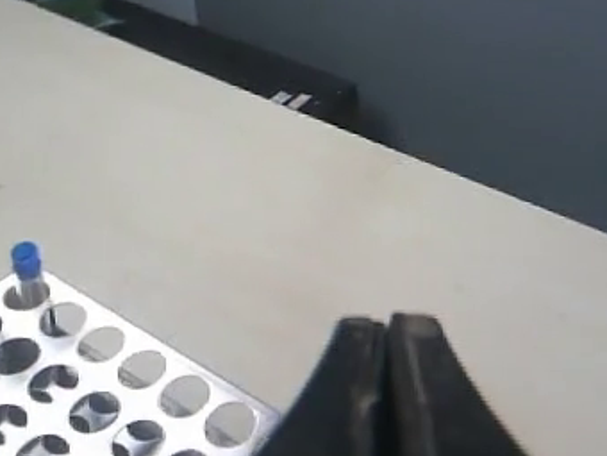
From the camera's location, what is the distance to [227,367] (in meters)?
0.528

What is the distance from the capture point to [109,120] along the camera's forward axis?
740mm

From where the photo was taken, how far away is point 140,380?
0.416 metres

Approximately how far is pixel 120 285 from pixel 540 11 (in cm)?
50.6

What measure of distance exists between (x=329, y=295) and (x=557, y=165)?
46.4 cm

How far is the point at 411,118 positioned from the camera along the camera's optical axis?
41.72 inches

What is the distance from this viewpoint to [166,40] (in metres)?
1.263

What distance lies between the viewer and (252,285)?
0.579 meters

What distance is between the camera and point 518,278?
571mm

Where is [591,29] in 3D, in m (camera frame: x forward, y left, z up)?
(0.820, -0.279, 0.191)

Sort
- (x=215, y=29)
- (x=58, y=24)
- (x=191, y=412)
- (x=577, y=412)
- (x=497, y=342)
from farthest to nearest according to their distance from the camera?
(x=215, y=29) → (x=58, y=24) → (x=497, y=342) → (x=577, y=412) → (x=191, y=412)

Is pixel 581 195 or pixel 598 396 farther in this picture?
pixel 581 195

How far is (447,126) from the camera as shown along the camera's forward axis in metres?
1.021

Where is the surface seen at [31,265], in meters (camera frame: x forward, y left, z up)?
(0.440, 0.128, -0.017)

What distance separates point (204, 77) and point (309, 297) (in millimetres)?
299

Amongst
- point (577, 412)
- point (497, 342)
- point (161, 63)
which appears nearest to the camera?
point (577, 412)

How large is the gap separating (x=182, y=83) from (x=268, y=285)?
0.278 meters

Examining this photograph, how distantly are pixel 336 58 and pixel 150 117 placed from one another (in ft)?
1.347

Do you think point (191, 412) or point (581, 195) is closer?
point (191, 412)

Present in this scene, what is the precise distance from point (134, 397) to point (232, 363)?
126 mm

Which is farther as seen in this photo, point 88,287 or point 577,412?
point 88,287

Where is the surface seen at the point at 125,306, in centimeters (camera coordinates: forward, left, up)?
(57.1, 10.9, -4.8)

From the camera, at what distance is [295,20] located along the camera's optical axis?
1113 millimetres
